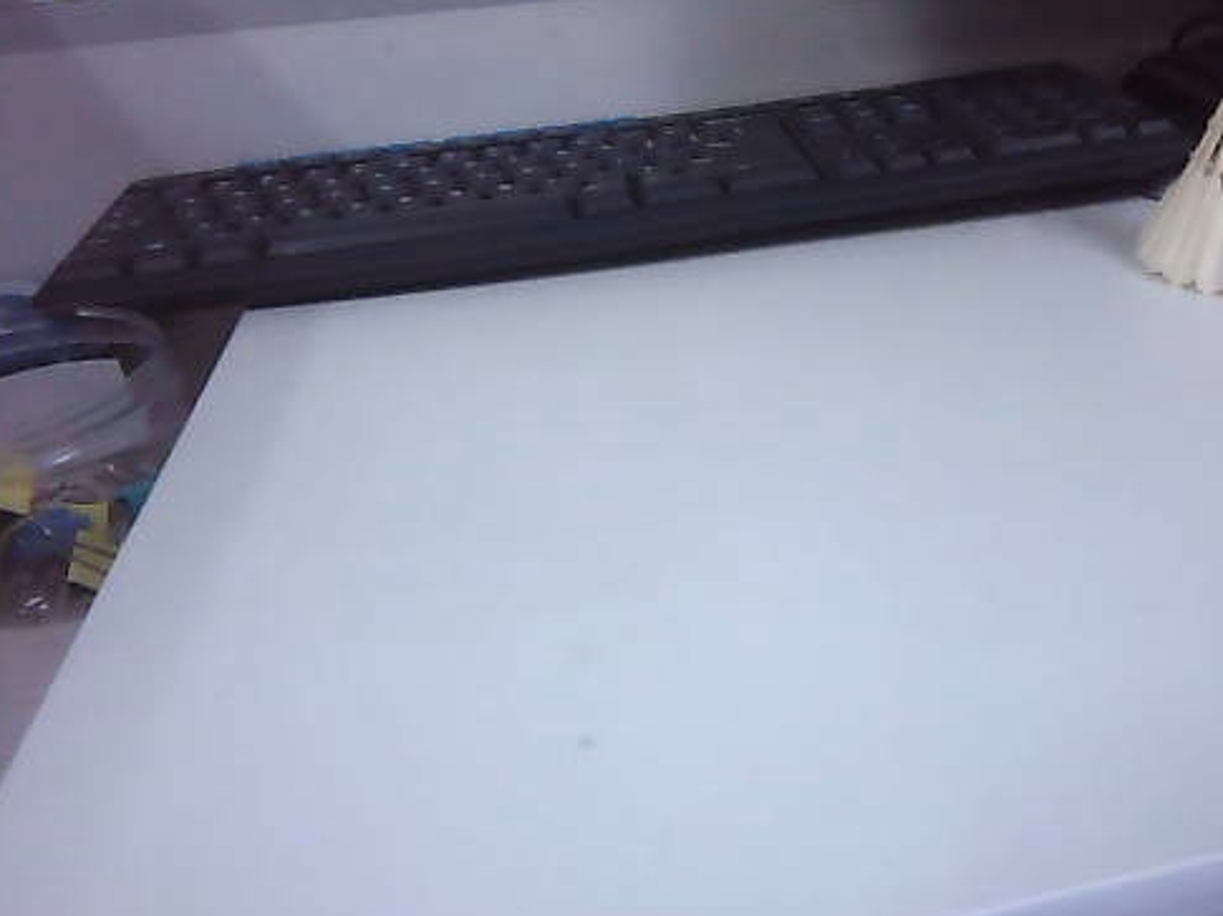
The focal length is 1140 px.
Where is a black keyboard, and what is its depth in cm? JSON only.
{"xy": [616, 182], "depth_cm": 44.5}
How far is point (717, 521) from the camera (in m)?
0.30
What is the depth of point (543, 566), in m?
0.29
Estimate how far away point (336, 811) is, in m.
0.23
